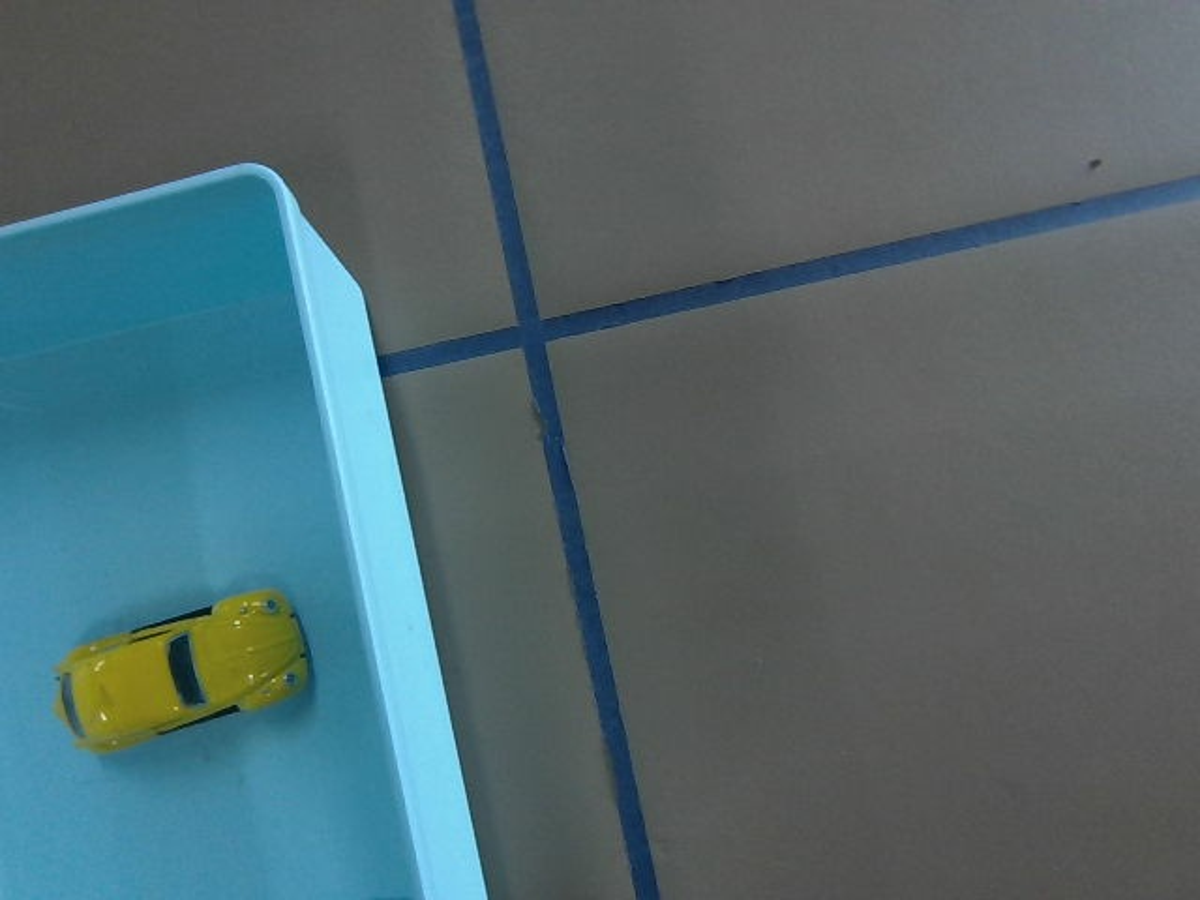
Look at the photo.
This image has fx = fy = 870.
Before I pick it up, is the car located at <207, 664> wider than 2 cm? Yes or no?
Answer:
yes
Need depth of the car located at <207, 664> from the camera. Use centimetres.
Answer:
I'd say 36 cm.
